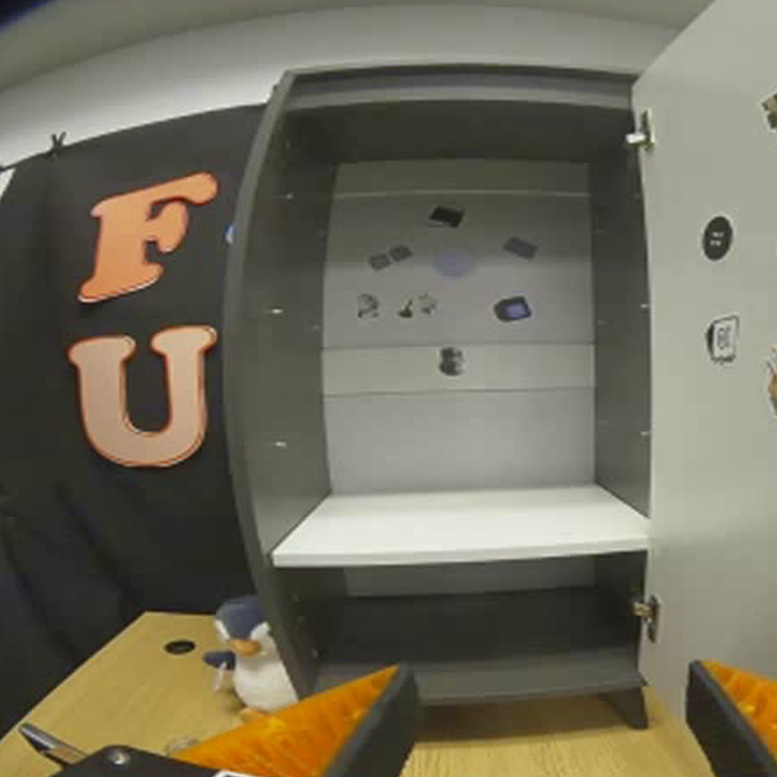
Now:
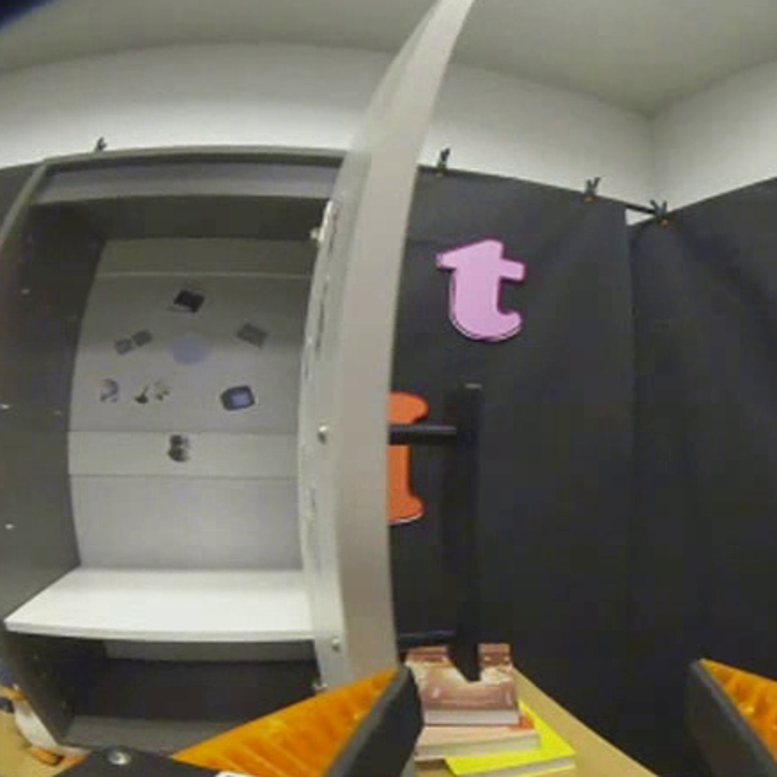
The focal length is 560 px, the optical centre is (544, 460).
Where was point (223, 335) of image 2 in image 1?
[489, 249]
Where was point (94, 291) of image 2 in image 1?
[335, 210]
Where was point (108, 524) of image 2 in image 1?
[370, 446]
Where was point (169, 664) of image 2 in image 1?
[421, 592]
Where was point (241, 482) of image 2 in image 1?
[522, 394]
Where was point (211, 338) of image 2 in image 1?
[476, 252]
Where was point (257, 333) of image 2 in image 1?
[526, 246]
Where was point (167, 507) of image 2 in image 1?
[438, 424]
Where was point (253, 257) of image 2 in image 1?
[512, 176]
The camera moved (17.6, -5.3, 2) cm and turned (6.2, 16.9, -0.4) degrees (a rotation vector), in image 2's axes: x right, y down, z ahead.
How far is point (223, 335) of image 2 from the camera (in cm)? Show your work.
In image 1: (489, 249)
Lens distortion: too large to triangulate
Depth by eye ≈ 69.9 cm
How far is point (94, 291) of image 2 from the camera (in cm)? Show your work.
In image 1: (335, 210)
Lens distortion: too large to triangulate
Depth by eye ≈ 58.6 cm
